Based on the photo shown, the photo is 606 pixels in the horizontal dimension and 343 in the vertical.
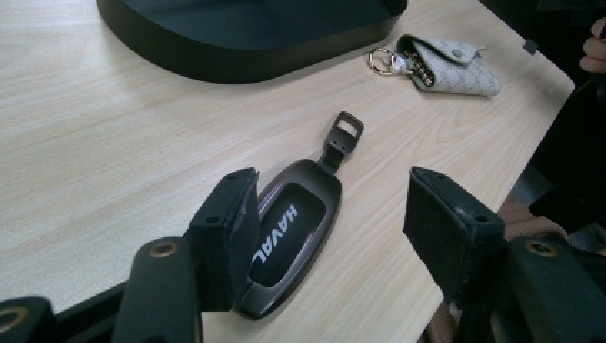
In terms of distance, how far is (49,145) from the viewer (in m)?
0.147

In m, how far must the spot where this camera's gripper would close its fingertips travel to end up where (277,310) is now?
0.070

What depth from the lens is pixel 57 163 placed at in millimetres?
144

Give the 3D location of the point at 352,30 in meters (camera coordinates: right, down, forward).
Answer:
(0.040, -0.114, 0.251)

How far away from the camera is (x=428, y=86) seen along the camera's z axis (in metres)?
0.283

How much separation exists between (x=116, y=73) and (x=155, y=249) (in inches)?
6.06

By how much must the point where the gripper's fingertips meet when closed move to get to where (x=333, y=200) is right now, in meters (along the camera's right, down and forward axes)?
(0.007, 0.008, 0.055)

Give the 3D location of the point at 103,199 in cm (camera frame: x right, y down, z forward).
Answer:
(-9.3, 1.3, 14.3)

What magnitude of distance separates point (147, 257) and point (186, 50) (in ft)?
0.492

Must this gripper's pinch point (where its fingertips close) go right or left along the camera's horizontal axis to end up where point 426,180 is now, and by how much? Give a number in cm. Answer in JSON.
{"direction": "right", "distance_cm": 2.6}

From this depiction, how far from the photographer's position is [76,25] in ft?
0.615

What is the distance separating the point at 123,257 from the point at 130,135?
0.066 metres

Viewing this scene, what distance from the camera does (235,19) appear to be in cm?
24.4

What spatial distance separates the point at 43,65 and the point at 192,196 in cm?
10.9

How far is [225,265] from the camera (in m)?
0.073

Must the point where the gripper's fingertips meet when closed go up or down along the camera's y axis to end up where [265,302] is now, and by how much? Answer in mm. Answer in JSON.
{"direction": "down", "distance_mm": 49}

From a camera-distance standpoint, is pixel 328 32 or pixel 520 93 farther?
pixel 520 93

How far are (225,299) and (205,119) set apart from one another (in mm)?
135

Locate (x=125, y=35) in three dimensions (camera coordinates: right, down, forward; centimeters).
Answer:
(-10.8, -8.3, 18.7)

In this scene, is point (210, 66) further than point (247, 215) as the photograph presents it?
Yes

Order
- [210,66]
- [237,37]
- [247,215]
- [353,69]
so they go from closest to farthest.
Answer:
[247,215] → [210,66] → [237,37] → [353,69]

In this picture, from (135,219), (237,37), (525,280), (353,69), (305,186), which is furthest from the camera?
(353,69)

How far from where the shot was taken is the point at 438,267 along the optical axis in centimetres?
8.3

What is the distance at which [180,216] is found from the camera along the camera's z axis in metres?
0.152

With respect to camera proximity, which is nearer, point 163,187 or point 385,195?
point 163,187

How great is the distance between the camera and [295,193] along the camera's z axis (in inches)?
6.36
